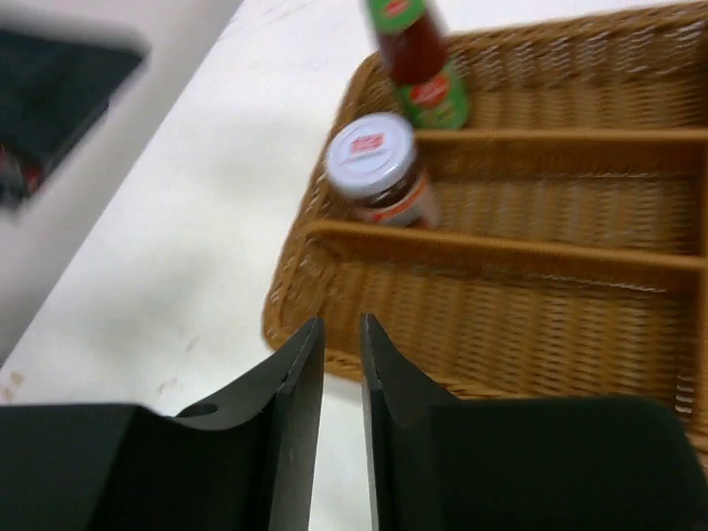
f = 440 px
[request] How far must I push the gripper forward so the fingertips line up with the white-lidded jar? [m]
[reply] about 0.152 metres
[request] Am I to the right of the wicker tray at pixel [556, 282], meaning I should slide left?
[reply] no
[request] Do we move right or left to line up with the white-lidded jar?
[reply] right
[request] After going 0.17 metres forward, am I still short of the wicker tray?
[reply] no
